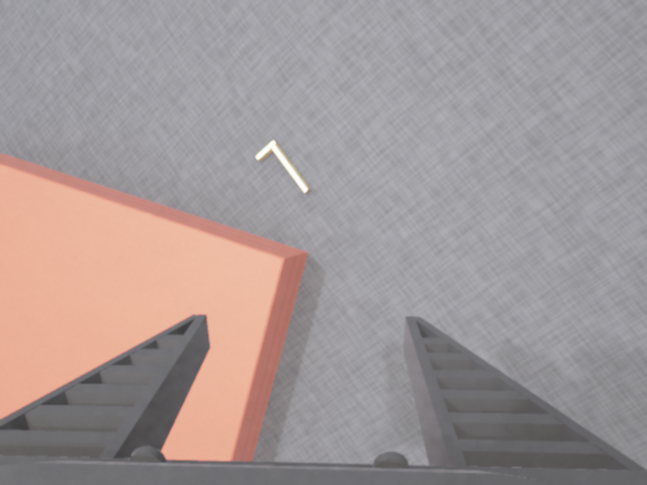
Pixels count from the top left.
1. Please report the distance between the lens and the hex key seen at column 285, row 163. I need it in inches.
around 9 in
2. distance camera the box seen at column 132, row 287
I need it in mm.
around 230 mm
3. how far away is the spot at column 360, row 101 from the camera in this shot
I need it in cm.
around 22 cm
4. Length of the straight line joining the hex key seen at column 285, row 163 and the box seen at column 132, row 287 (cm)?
around 11 cm
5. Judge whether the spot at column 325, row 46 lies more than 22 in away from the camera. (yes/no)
no
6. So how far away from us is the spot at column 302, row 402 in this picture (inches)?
around 10 in
